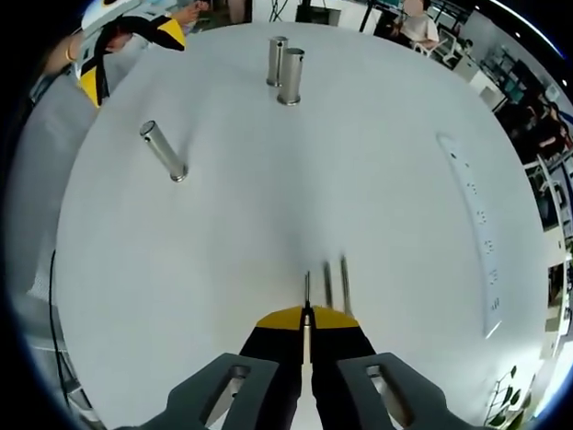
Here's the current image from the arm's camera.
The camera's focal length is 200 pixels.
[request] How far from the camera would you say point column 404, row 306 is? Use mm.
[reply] 131
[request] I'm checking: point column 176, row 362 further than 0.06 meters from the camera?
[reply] Yes.
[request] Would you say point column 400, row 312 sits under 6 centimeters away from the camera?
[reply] No.
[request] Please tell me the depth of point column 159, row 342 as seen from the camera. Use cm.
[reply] 10.9
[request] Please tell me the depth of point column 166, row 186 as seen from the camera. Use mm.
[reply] 155
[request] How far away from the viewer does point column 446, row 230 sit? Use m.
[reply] 0.157
